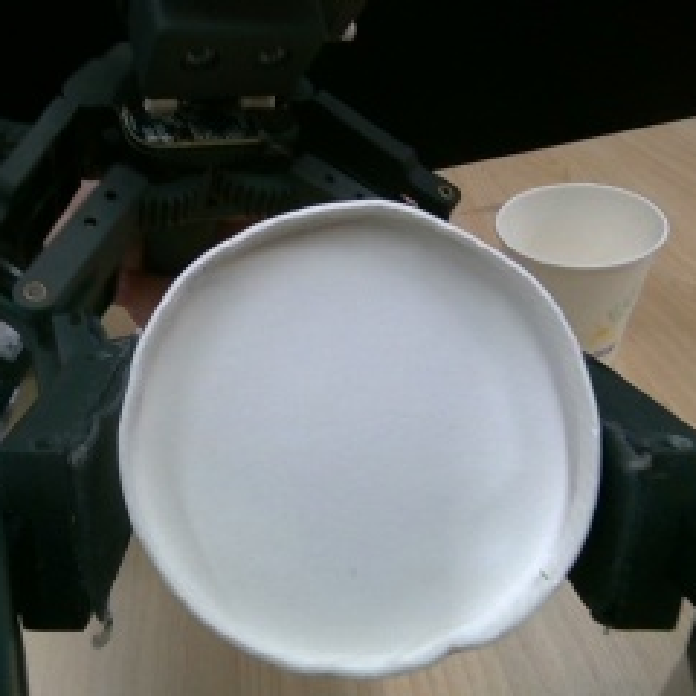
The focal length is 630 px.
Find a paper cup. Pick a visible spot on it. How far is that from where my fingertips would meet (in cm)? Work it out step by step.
Where the fingertips would meet: at (323, 395), depth ~ 11.2 cm
Paper cup: at (358, 439), depth ~ 7.6 cm
Ahead = object depth - fingertip depth = 7.6 - 11.2 = -3.6 cm
Right of the fingertips ~ 0.1 cm
Down from the fingertips ~ 0.3 cm
Total distance = sqrt(ahead**2 + right**2 + down**2) = sqrt((-3.6)**2 + 0.1**2 + 0.3**2) = 3.6 cm
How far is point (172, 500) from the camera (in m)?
0.07
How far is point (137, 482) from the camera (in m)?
0.07
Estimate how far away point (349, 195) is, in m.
0.17
